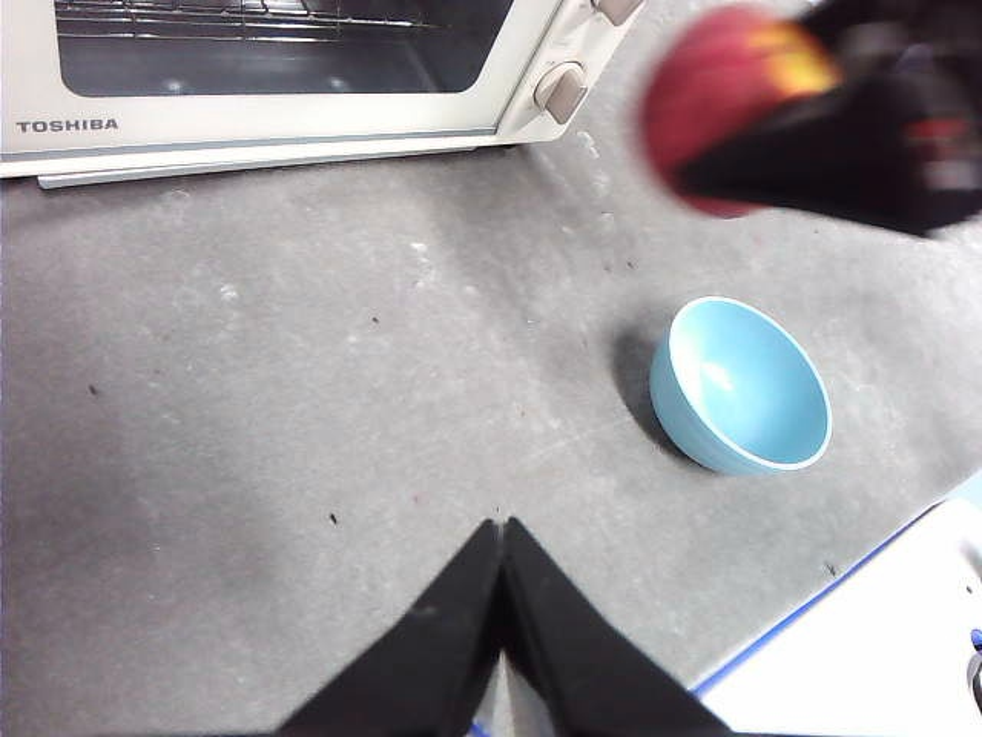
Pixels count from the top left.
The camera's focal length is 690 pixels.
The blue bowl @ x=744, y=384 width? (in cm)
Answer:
Roughly 11.6cm.
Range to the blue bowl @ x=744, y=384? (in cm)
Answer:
The camera is 49.1cm from the blue bowl @ x=744, y=384.
